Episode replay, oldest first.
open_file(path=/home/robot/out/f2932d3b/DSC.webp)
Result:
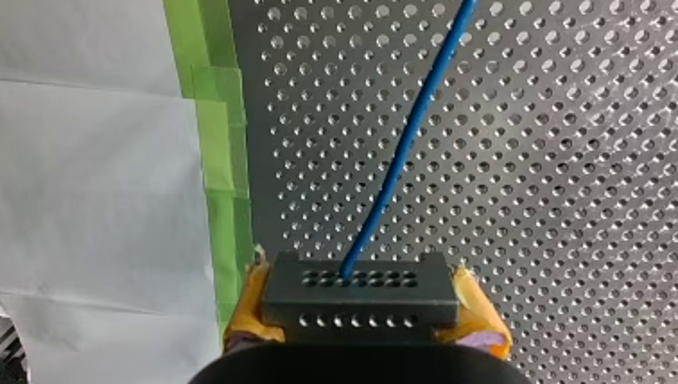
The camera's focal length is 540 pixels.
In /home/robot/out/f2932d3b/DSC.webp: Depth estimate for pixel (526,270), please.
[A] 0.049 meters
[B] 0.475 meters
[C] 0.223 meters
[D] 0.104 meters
[B] 0.475 meters
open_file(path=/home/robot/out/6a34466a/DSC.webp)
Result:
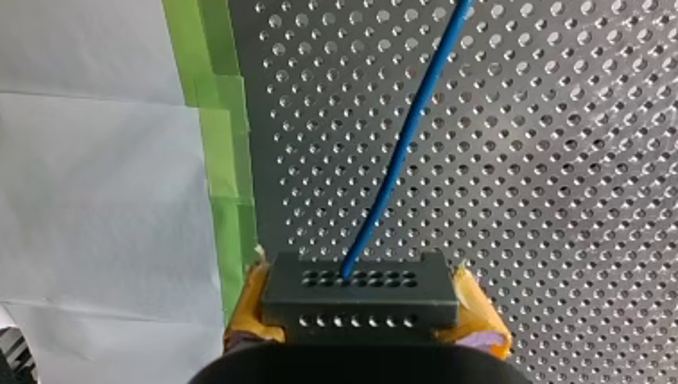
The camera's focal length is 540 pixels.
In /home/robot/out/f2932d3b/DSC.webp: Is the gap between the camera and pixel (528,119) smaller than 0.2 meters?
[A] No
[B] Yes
[A] No
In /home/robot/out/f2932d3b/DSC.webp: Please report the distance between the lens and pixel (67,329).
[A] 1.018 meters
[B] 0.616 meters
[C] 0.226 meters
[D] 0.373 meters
[B] 0.616 meters
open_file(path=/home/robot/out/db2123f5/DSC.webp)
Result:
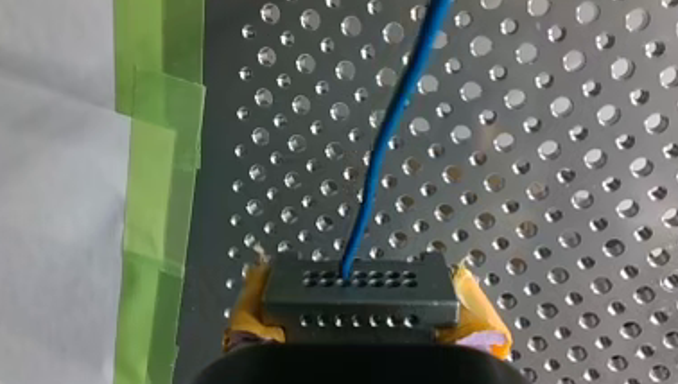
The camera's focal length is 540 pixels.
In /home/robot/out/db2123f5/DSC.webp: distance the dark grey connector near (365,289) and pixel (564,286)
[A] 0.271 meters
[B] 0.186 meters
[B] 0.186 meters
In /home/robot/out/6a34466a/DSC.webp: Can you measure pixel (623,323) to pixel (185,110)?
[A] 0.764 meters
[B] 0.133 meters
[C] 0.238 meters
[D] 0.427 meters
[D] 0.427 meters
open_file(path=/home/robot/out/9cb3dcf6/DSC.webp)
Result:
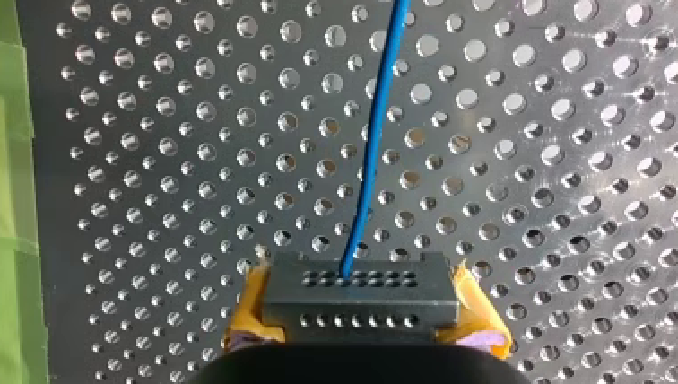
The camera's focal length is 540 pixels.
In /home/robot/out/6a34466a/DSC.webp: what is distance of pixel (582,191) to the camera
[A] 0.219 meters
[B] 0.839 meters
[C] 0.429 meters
[C] 0.429 meters
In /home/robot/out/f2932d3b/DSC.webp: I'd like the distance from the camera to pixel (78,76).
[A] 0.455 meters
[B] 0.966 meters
[A] 0.455 meters
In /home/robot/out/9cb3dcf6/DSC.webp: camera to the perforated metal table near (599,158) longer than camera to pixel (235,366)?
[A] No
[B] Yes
[B] Yes
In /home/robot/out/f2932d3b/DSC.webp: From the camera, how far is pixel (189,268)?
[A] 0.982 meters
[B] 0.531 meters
[B] 0.531 meters
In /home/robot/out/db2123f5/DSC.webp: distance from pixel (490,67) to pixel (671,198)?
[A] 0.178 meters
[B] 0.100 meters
[B] 0.100 meters
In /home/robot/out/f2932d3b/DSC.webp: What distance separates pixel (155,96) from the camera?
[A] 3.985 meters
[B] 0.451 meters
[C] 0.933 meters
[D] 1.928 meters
[B] 0.451 meters
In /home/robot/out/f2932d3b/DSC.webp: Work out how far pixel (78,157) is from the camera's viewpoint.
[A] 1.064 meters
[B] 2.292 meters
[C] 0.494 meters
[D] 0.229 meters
[C] 0.494 meters
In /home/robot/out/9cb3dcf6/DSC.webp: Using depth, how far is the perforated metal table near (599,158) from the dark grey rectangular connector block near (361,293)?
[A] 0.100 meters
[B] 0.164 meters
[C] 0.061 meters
[B] 0.164 meters
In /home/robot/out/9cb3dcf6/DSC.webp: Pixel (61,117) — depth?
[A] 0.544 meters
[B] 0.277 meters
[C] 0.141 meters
[B] 0.277 meters
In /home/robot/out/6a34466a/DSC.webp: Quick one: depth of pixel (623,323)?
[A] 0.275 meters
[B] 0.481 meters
[B] 0.481 meters
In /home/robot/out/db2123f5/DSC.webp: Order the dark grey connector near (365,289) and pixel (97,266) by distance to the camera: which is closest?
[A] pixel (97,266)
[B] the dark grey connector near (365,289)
[B] the dark grey connector near (365,289)
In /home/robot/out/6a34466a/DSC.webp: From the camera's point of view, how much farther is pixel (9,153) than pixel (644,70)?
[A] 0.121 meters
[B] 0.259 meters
[A] 0.121 meters
